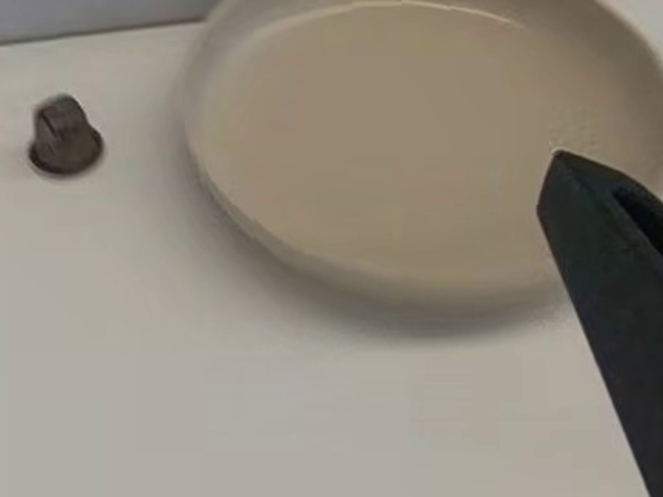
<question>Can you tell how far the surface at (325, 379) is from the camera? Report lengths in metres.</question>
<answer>0.396</answer>
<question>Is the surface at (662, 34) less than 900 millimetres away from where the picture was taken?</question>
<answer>yes</answer>
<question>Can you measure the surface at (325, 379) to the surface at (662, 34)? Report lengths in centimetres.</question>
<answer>27.5</answer>
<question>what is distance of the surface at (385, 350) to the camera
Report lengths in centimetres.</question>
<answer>40.8</answer>
